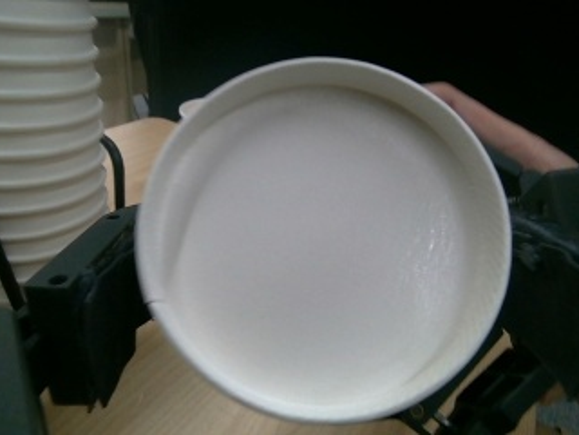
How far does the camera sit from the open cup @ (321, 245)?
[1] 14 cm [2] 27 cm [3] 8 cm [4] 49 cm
3
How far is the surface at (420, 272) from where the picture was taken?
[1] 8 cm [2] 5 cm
1
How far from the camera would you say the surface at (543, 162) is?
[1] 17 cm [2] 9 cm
1
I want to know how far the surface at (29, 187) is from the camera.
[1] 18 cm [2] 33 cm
1
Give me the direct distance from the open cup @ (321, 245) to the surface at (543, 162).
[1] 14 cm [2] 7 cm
1
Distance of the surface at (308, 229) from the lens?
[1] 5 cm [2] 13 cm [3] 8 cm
3
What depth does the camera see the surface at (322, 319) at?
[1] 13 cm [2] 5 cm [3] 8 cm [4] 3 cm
3
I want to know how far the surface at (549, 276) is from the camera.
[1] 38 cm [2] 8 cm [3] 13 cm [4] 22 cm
2
